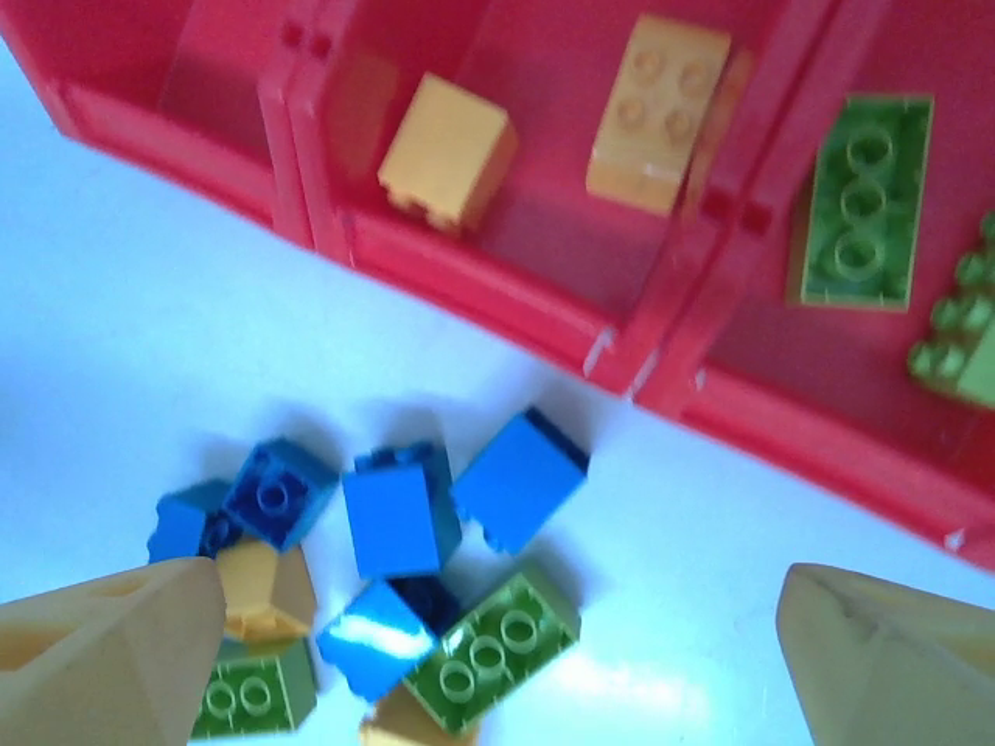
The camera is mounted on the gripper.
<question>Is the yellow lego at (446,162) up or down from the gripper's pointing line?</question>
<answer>Up</answer>
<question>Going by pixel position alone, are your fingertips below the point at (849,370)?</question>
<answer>Yes</answer>
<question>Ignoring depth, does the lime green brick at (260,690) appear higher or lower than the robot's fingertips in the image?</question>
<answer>Lower</answer>
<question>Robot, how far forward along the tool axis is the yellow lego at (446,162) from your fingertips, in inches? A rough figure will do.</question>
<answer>Approx. 6in</answer>
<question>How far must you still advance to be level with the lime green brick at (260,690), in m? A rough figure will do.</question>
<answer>Approx. 0.09m</answer>
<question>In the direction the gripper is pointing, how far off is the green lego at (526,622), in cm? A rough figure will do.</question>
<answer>Approx. 9cm</answer>
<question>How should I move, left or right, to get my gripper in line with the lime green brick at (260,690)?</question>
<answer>Left</answer>
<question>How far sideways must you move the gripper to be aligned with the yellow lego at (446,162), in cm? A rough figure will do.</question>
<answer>2cm left</answer>
